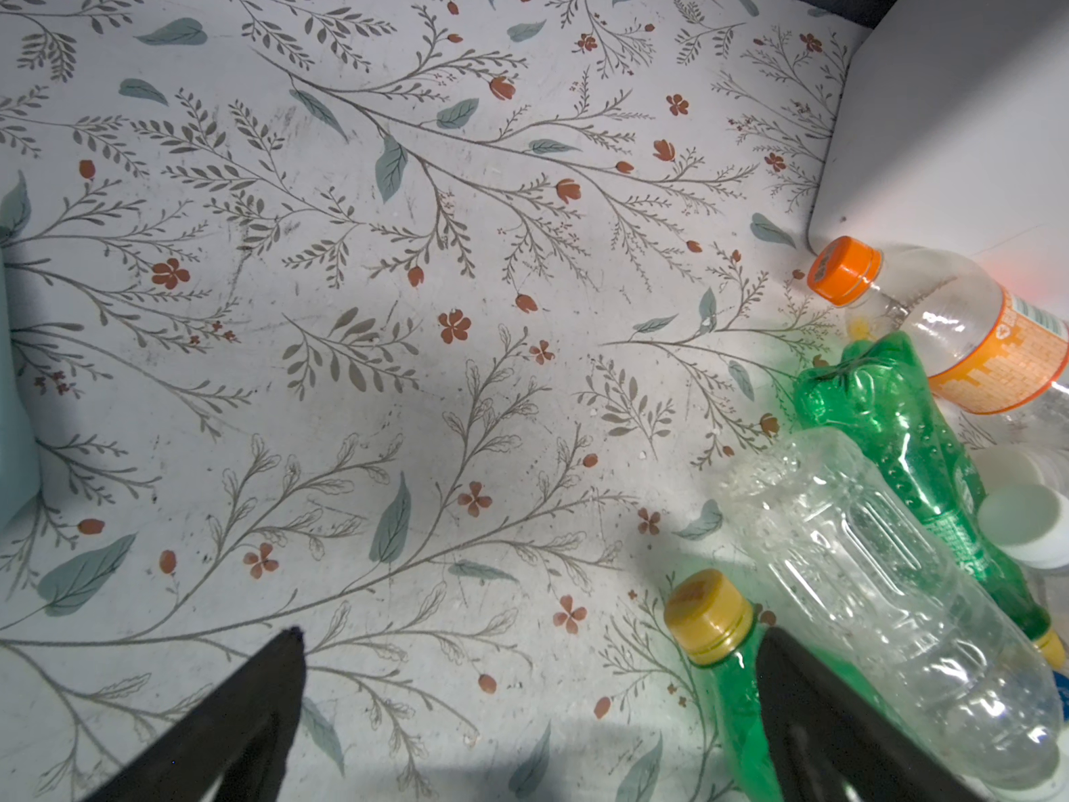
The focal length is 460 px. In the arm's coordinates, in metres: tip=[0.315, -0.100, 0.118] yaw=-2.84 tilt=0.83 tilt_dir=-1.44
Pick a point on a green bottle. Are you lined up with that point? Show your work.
Green bottle: at (729, 708)
Spot straight below the gripper: (476, 616)
Gap right in the picture ≈ 0.092 m
Gap up in the picture ≈ -0.030 m
Picture right, in the arm's axes = (cos(yaw), sin(yaw)) = (cos(-2.84), sin(-2.84)) = (-0.955, -0.297)
Picture up, in the arm's axes = (-sin(yaw), cos(yaw)) = (0.297, -0.955)
Move = gap right × picture right + gap up × picture up = 0.092 × (-0.955, -0.297) + (-0.030) × (0.297, -0.955) = (-0.097, 0.001) m
New position = tip + move = (0.315, -0.100) + (-0.097, 0.001) = (0.218, -0.099) m
Distance to move = √((-0.097)² + 0.001²) = 0.097 m
Lined up (within 0.02 m)? 0.097 ≥ 0.02, so no
